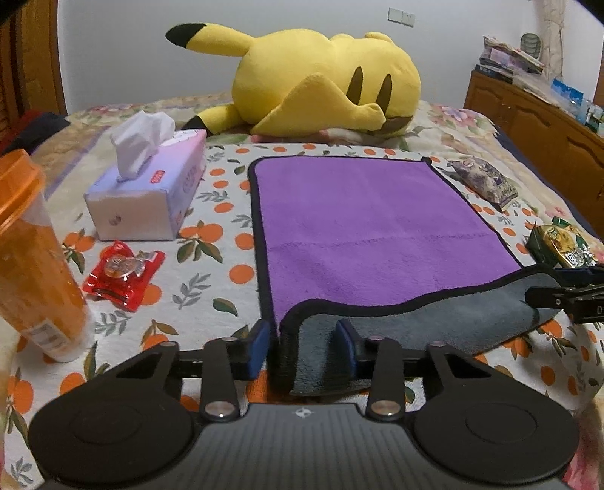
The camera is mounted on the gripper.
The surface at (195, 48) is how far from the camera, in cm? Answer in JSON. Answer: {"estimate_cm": 37}
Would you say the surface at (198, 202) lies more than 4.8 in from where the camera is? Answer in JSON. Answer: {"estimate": true}
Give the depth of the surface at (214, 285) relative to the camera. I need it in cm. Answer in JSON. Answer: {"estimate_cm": 21}
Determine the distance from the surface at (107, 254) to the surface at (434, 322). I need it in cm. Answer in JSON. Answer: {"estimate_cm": 27}
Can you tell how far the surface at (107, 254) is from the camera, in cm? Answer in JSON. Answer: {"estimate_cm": 20}
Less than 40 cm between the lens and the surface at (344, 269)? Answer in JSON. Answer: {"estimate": true}
